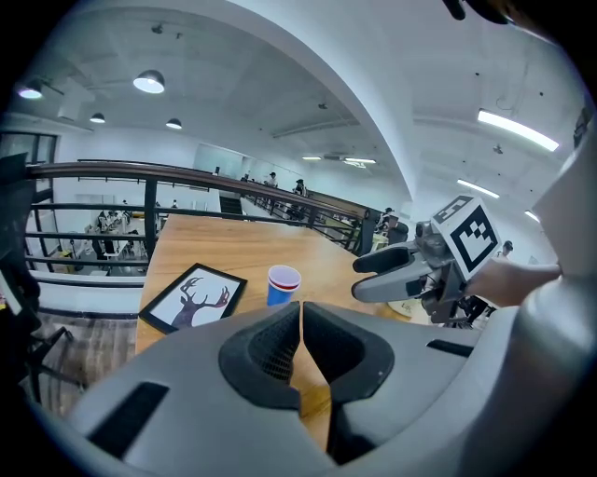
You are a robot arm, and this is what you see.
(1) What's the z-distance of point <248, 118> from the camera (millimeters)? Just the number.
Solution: 4186
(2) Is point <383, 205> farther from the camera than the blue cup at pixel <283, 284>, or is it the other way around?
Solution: point <383, 205>
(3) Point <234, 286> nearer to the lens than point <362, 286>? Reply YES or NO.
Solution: NO
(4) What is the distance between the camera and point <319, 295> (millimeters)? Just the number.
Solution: 405
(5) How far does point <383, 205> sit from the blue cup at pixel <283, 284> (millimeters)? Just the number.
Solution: 5737
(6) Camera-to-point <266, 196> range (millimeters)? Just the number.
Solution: 989
